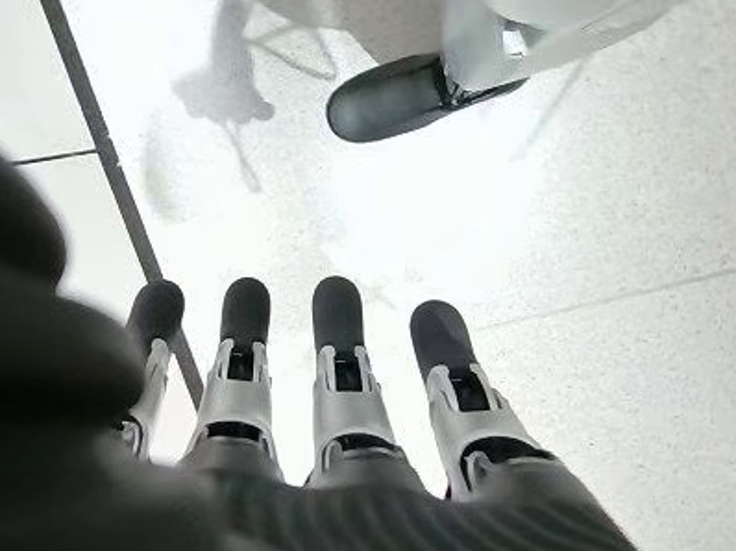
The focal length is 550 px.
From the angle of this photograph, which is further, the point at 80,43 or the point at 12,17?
the point at 80,43

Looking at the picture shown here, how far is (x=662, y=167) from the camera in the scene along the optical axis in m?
0.521

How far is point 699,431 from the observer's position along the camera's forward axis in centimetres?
57.9

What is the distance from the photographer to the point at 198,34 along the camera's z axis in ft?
1.500

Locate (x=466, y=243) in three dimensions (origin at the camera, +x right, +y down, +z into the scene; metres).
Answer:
(0.085, -0.029, 0.524)

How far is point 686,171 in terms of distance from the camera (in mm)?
523

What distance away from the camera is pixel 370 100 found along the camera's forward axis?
0.460 metres

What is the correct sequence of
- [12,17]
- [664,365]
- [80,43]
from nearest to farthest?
1. [12,17]
2. [80,43]
3. [664,365]

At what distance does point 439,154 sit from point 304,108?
0.124 m

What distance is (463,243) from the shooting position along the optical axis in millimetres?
524

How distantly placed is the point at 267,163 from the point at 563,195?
0.255 meters

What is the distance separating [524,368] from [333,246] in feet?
0.689

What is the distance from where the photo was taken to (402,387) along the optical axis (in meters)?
0.553

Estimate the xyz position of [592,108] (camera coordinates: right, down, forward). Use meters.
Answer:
(0.177, -0.136, 0.506)

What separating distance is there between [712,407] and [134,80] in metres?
0.600

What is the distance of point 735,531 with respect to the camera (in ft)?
1.983

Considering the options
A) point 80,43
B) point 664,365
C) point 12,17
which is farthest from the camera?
point 664,365

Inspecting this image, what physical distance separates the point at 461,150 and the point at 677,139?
0.168 metres

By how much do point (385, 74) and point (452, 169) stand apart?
102mm

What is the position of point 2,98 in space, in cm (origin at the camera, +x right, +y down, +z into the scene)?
(-22.9, -11.4, 30.9)

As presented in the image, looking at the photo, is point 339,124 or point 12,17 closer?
point 12,17

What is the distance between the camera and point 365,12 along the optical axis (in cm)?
47.0
